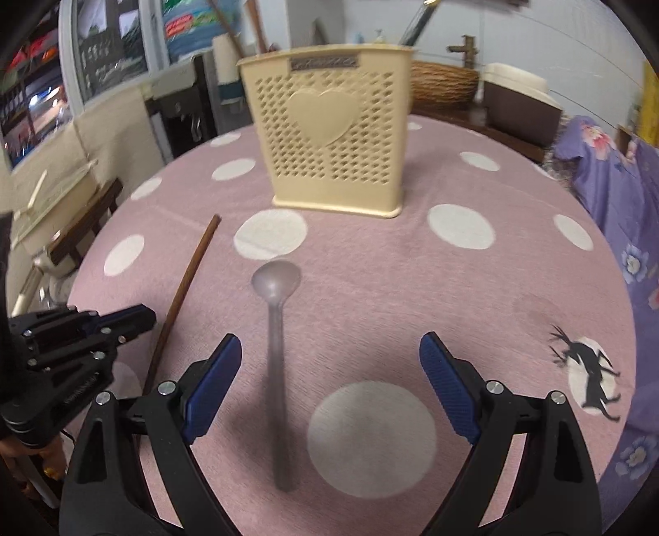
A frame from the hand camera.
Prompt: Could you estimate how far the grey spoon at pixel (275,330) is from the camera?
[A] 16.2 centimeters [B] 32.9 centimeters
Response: A

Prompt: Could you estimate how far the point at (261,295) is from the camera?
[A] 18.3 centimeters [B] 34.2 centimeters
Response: A

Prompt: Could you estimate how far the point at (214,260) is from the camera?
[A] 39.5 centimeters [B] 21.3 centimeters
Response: B

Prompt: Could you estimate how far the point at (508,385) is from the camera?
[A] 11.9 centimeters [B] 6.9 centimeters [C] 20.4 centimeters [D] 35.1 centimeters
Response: A

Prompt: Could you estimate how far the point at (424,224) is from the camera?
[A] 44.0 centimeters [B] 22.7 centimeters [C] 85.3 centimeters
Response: B

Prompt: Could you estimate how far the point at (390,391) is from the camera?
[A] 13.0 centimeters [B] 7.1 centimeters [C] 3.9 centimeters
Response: A

